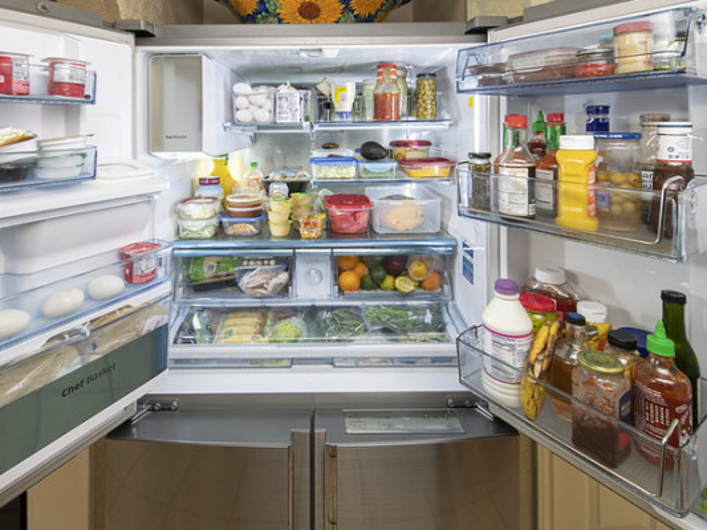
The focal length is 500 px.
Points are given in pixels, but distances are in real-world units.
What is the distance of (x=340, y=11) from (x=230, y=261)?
1035 millimetres

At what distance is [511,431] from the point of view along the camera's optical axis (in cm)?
139

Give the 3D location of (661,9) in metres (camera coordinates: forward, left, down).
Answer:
(1.01, -0.59, -0.49)

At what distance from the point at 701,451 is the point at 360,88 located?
1572 mm

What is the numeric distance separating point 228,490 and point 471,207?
0.97 meters

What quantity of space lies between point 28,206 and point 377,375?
3.32 ft

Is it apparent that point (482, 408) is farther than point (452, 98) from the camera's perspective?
No

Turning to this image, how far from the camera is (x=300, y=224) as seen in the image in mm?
1749

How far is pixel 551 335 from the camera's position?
1.11 m

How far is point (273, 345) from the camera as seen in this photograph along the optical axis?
155cm

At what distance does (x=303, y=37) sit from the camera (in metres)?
1.40

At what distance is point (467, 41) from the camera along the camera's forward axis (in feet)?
4.68

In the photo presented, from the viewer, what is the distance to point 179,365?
154 centimetres

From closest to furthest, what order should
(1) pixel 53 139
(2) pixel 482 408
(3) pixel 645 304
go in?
(1) pixel 53 139
(3) pixel 645 304
(2) pixel 482 408

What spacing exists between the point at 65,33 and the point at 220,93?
59 centimetres

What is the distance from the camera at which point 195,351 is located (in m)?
1.51

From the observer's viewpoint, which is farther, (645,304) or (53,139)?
(645,304)

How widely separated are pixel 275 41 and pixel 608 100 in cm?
88

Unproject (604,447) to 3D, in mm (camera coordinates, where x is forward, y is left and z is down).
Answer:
(977, -467, 342)

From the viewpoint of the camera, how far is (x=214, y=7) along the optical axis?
7.59ft

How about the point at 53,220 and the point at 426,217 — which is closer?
the point at 53,220

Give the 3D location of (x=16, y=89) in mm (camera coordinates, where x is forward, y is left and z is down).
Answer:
(943, 671, -350)

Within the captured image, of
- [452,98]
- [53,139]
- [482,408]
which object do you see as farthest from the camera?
[452,98]
